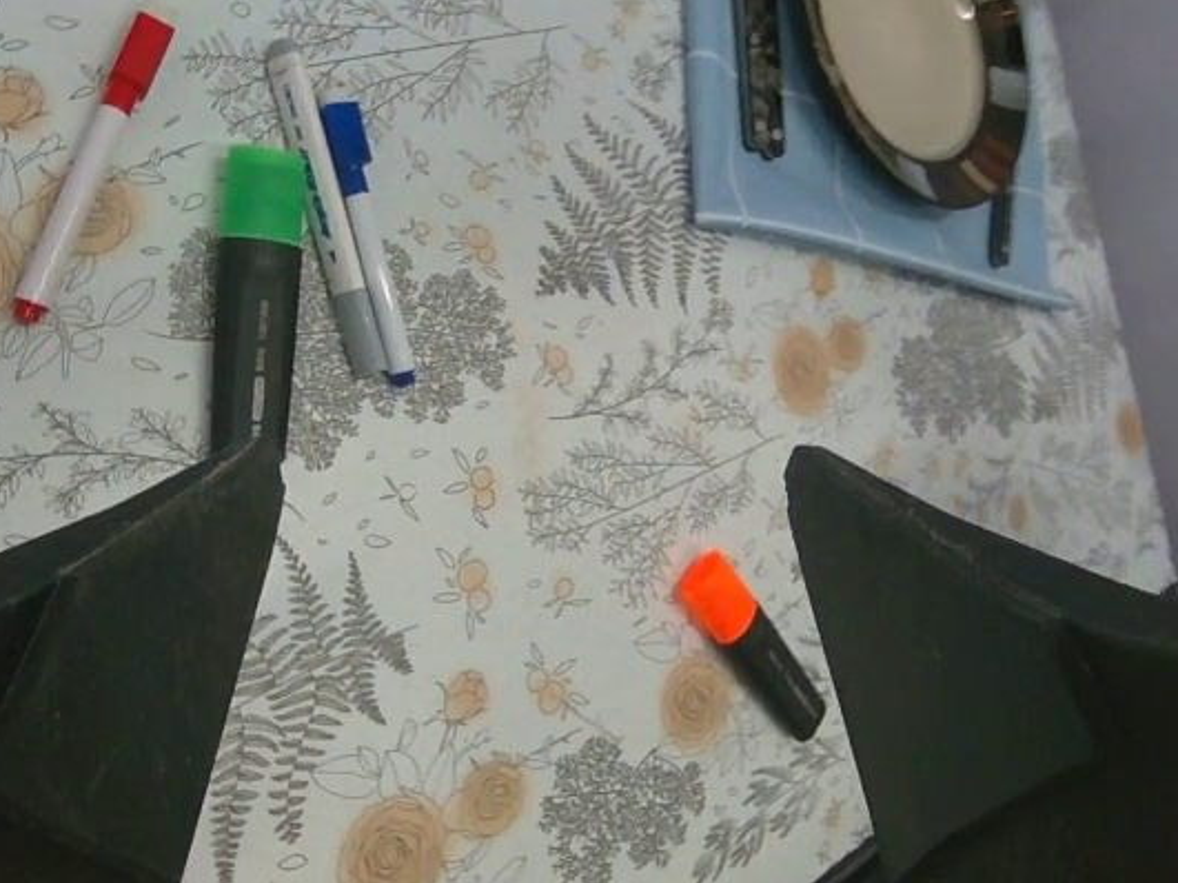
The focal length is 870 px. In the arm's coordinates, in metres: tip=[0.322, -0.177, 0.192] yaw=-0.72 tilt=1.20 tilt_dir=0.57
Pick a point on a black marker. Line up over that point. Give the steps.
Black marker: pixel (262, 191)
Spot straight below the gripper: (229, 511)
Offset right in the image ≈ -0.005 m (as if seen from straight overhead; perspective puts the point's pixel right of the landing spot)
Offset up in the image ≈ 0.102 m
Image right, in the arm's axes = (cos(yaw), sin(yaw)) = (cos(-0.72), sin(-0.72)) = (0.752, -0.659)
Image up, in the arm's axes = (-sin(yaw), cos(yaw)) = (0.659, 0.752)
Move = offset right × image right + offset up × image up = -0.005 × (0.752, -0.659) + 0.102 × (0.659, 0.752) = (0.063, 0.080) m
Target = tip + move = (0.322, -0.177) + (0.063, 0.080) = (0.385, -0.097) m
Length of the move = √(0.063² + 0.080²) = 0.102 m
Lined up already (within 0.02 m)? 0.102 ≥ 0.02, so no
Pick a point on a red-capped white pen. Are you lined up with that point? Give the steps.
Red-capped white pen: pixel (145, 47)
Spot straight below the gripper: (229, 511)
Offset right in the image ≈ -0.045 m
Offset up in the image ≈ 0.143 m
Image right, in the arm's axes = (cos(yaw), sin(yaw)) = (cos(-0.72), sin(-0.72)) = (0.752, -0.659)
Image up, in the arm's axes = (-sin(yaw), cos(yaw)) = (0.659, 0.752)
Move = offset right × image right + offset up × image up = -0.045 × (0.752, -0.659) + 0.143 × (0.659, 0.752) = (0.060, 0.137) m
Target = tip + move = (0.322, -0.177) + (0.060, 0.137) = (0.382, -0.040) m
Length of the move = √(0.060² + 0.137²) = 0.150 m
Lined up (within 0.02 m)? 0.150 ≥ 0.02, so no
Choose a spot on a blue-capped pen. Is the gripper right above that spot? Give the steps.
Blue-capped pen: pixel (342, 118)
Spot straight below the gripper: (229, 511)
Offset right in the image ≈ 0.021 m
Offset up in the image ≈ 0.137 m
Image right, in the arm's axes = (cos(yaw), sin(yaw)) = (cos(-0.72), sin(-0.72)) = (0.752, -0.659)
Image up, in the arm's axes = (-sin(yaw), cos(yaw)) = (0.659, 0.752)
Move = offset right × image right + offset up × image up = 0.021 × (0.752, -0.659) + 0.137 × (0.659, 0.752) = (0.106, 0.089) m
Target = tip + move = (0.322, -0.177) + (0.106, 0.089) = (0.428, -0.088) m
Length of the move = √(0.106² + 0.089²) = 0.138 m
Lined up (within 0.02 m)? 0.138 ≥ 0.02, so no
